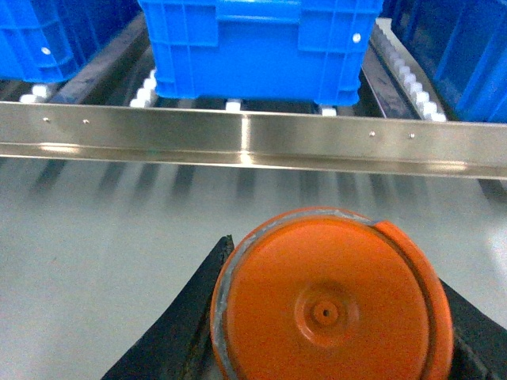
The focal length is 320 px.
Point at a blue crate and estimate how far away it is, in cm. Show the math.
Position in the image: (243, 49)
Edges: (154, 52), (364, 52)
Apparent size = 364 - 154 = 210 px
Physical size: about 29.0 cm
Distance = focal length * physical size / apparent size = 320 * 29.0 / 210 = 44.2 cm
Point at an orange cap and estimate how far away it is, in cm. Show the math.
Position in the image: (326, 293)
Edges: (213, 294), (444, 294)
Apparent size = 444 - 213 = 231 px
Physical size: about 4.7 cm
Distance = focal length * physical size / apparent size = 320 * 4.7 / 231 = 6.5 cm
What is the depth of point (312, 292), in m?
0.064
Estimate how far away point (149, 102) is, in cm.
46.9
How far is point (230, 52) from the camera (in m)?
0.427
